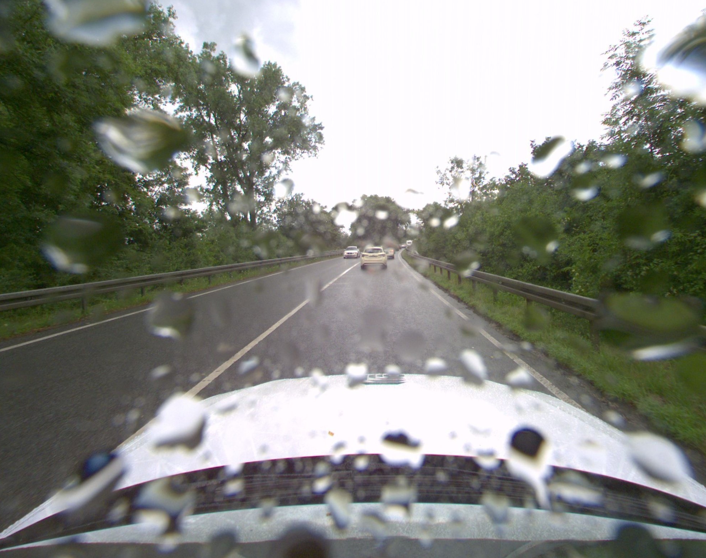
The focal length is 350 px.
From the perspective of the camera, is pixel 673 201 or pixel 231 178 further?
pixel 231 178

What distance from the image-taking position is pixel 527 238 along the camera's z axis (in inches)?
379

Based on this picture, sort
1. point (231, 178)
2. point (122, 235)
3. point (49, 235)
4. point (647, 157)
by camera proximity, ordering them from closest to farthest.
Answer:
point (647, 157), point (49, 235), point (122, 235), point (231, 178)

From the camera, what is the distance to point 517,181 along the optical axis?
18.7 metres

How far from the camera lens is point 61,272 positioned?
10.8m

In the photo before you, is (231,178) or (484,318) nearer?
(484,318)

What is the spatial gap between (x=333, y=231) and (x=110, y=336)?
5377cm

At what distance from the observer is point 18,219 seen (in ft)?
39.0

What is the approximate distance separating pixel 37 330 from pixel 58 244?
7943 mm

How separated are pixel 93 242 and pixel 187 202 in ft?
23.4

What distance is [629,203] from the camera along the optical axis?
570 centimetres

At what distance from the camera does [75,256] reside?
11.6 meters

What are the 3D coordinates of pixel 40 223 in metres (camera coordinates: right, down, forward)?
(-10.55, -1.93, 12.24)

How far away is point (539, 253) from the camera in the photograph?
9467 millimetres

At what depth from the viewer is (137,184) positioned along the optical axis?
56.3 feet

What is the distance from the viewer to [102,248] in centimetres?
1274

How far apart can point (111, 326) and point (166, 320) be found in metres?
0.94

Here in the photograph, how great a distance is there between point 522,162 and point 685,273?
17843mm

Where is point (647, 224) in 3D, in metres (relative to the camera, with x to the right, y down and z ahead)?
(5.37, -0.98, 5.99)

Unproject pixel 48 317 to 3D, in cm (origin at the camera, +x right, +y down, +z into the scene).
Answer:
(-710, 84, 867)

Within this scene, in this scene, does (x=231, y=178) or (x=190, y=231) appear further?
(x=231, y=178)

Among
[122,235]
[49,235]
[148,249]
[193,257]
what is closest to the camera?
[49,235]

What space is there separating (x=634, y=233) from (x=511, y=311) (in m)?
2.62
